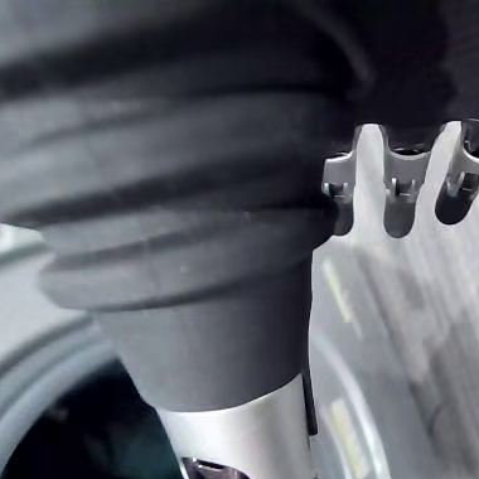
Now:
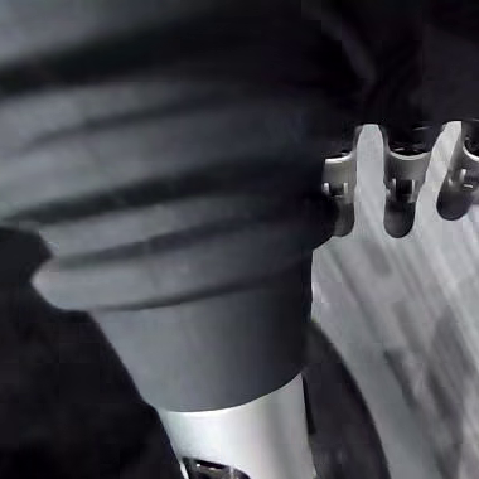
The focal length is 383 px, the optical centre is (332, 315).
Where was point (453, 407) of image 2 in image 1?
[474, 451]
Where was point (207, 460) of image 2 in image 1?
on the gripper
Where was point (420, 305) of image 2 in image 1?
[447, 345]
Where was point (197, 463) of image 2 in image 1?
on the gripper
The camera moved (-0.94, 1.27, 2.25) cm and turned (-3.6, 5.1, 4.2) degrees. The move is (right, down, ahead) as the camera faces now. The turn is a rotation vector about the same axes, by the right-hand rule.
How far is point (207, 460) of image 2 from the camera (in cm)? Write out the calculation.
Match in image 1: it moves with the camera, so can't triangulate
Depth ~ 6.6 cm
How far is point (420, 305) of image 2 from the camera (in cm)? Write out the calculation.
Match in image 1: (447, 345)
Lens distortion: small
Corrected for the turn = (447, 345) rotated by (3.6, -5.1, -4.2) degrees = (411, 313)
Shift in x = 411 - 420 = -9 px, too small to triangulate
Depth ~ 59.3 cm
